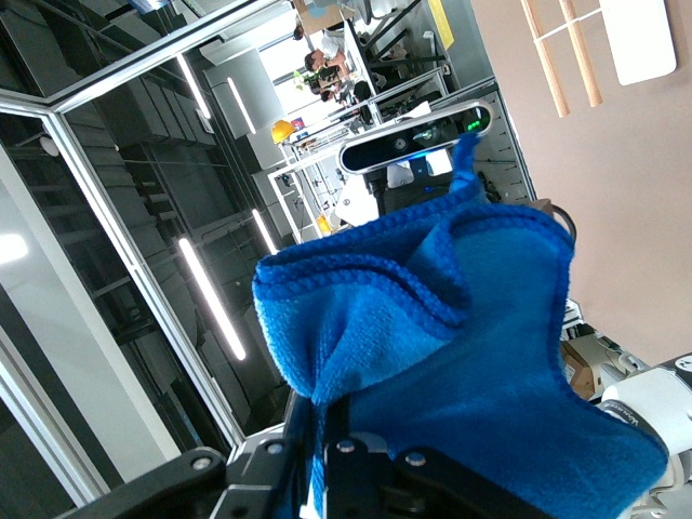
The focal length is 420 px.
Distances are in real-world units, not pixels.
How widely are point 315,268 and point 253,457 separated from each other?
0.056 m

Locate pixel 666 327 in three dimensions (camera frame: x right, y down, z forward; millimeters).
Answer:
(613, 127, 799)

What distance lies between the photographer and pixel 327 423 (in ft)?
0.429

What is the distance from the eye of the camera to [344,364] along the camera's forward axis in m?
0.133

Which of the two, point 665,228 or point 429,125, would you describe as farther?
point 665,228

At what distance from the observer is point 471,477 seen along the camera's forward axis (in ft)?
0.332

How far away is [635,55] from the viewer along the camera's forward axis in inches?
23.20

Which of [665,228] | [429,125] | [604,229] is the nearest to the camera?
[429,125]

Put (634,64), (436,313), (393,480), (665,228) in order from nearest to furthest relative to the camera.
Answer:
(393,480), (436,313), (634,64), (665,228)

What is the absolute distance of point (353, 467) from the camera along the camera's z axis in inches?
4.17

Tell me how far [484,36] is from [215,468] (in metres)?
1.167

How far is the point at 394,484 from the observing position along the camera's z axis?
0.106 metres

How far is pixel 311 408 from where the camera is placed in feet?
0.462

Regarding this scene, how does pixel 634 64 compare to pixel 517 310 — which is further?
pixel 634 64

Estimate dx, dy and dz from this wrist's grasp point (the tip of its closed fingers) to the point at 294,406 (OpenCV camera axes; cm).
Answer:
(-0.8, -0.9, -1.8)

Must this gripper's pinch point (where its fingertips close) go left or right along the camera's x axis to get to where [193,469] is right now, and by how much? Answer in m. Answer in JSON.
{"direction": "left", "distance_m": 0.029}

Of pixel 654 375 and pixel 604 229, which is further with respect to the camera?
pixel 604 229

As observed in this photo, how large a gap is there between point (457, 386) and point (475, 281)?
0.038 metres

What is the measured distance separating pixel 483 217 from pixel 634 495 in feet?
0.341

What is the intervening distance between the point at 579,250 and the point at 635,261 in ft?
0.688

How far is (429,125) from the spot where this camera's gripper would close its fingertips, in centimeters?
22.3

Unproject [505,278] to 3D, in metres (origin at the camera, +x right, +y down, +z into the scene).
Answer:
(0.055, 0.006, 0.146)

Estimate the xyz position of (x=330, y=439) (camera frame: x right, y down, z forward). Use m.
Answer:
(-0.006, 0.053, 0.125)

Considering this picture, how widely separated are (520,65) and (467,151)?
92.3 cm

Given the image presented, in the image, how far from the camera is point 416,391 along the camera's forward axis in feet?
0.483

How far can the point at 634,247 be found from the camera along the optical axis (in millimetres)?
795

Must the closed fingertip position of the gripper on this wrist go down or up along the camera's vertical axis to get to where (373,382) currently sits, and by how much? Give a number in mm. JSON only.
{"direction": "up", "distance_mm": 21}
